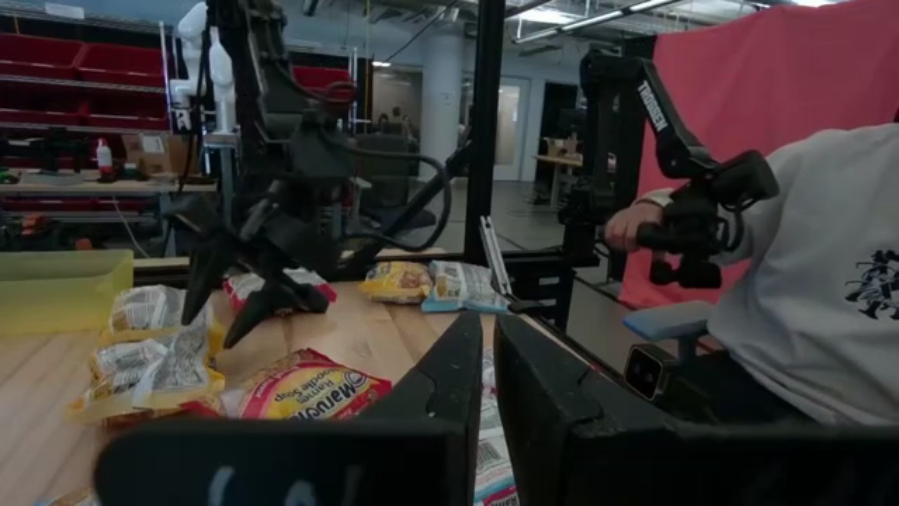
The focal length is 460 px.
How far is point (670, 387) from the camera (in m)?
0.447
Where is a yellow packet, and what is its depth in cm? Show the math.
Position in the image: (398, 283)
Opposite edges: (363, 282), (431, 282)
Size in the image = 431 - 363 = 68 px
Physical size ~ 10.6 cm
Depth = focal length * physical size / size in the image = 460 * 10.6 / 68 = 71.7 cm
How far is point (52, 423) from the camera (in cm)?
38.1
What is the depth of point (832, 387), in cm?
44.3
